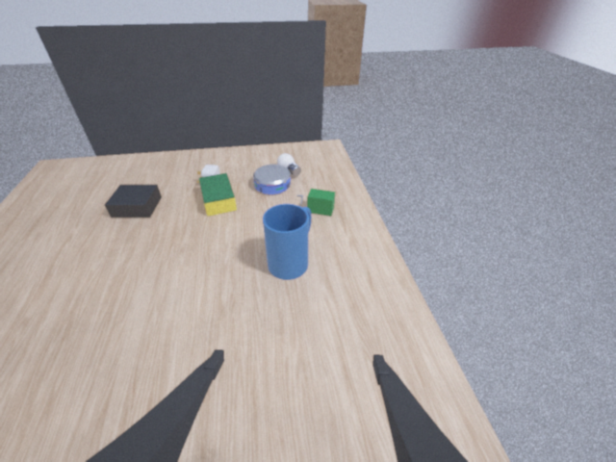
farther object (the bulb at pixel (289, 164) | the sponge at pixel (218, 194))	the bulb
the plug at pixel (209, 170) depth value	0.725 meters
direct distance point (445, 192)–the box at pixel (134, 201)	1.896 meters
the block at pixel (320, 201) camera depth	0.655 meters
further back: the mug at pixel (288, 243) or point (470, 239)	point (470, 239)
